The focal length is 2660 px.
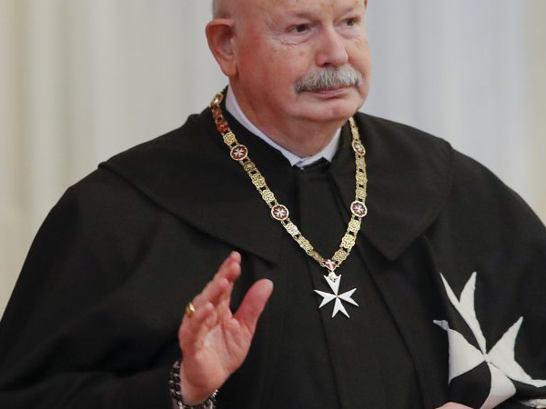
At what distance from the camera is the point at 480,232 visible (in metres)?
7.26

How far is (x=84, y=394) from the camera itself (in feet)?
20.6

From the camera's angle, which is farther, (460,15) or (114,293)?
(460,15)

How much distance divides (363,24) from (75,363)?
121cm

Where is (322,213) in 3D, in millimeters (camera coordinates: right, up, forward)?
(130, -23, 6983)

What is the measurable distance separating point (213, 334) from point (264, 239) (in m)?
0.87

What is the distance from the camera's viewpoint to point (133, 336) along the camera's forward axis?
20.9 feet

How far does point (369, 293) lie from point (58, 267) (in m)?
0.80

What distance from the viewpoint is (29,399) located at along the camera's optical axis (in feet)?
20.8

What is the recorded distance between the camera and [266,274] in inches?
262

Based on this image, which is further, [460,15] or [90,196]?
[460,15]

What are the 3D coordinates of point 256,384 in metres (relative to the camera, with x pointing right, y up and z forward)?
(-0.04, -0.43, 6.39)

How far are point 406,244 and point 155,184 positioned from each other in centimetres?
67

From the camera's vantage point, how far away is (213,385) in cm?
591

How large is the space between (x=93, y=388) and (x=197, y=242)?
22.9 inches

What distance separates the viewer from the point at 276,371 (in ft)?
21.2

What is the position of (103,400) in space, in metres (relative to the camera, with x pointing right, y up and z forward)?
(-0.40, -0.46, 6.22)

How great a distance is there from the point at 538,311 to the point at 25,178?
3.50 metres

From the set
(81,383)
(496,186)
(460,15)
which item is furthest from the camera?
(460,15)

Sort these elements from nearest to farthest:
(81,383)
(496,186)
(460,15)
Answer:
(81,383)
(496,186)
(460,15)

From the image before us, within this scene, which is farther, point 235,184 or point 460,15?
point 460,15

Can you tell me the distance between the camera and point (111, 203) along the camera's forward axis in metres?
6.76

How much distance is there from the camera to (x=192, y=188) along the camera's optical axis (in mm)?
6901
